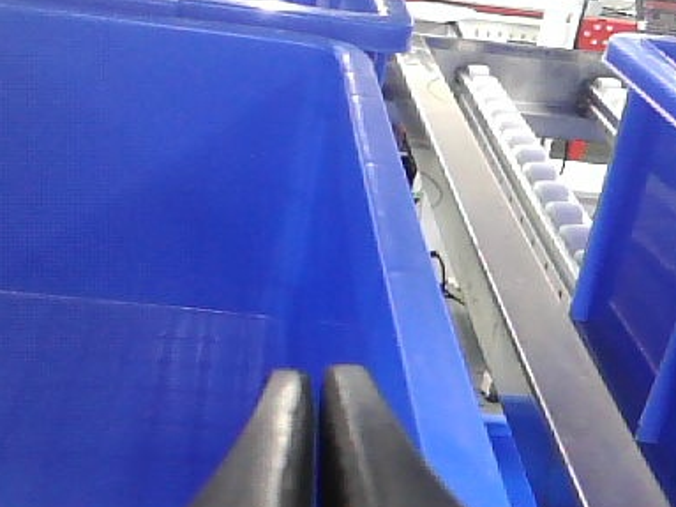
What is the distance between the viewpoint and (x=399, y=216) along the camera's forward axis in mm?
270

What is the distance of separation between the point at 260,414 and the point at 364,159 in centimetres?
20.8

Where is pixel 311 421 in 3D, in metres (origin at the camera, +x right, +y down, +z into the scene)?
(-0.003, 0.019, 0.101)

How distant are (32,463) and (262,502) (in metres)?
0.315

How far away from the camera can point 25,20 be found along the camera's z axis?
1.289 feet

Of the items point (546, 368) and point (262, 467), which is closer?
point (262, 467)

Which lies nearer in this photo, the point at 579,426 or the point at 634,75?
the point at 579,426

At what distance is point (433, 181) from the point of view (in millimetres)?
642

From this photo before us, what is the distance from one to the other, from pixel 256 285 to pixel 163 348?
6.0cm

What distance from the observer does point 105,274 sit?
0.461m

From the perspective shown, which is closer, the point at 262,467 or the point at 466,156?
the point at 262,467

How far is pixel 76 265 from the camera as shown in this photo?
45.7cm

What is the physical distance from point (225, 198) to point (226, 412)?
10.7cm

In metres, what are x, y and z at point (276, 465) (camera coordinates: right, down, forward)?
(-0.006, 0.021, 0.089)

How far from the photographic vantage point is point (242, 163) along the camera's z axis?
1.417 ft

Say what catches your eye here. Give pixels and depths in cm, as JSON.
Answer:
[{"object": "big blue bin", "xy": [73, 232], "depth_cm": 44.7}]

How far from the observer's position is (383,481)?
0.087m

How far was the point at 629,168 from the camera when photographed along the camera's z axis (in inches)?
18.18
